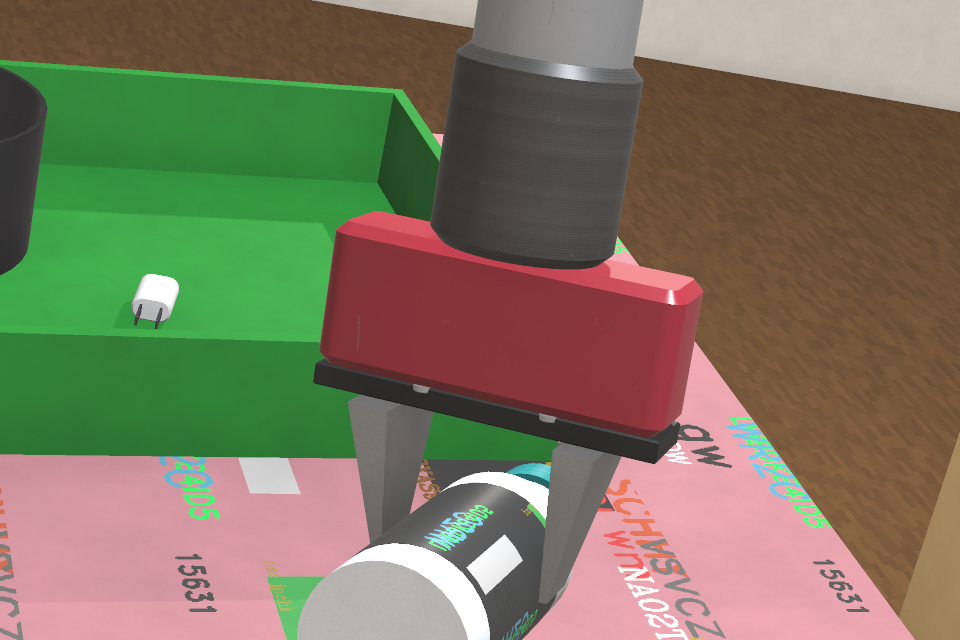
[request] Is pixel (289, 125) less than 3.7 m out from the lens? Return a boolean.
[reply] True
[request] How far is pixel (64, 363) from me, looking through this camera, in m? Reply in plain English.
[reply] About 1.15 m.
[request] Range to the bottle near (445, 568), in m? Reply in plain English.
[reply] Estimated at 0.51 m.
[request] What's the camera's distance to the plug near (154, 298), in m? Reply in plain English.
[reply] 1.33 m from the camera.
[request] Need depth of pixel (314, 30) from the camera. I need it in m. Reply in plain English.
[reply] Depth: 4.73 m.
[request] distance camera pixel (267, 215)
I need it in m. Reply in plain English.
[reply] Close to 1.51 m.
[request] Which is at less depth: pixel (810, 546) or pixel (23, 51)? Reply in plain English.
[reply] The closer one is pixel (810, 546).
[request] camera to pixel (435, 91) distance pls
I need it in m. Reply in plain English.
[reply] About 4.53 m.
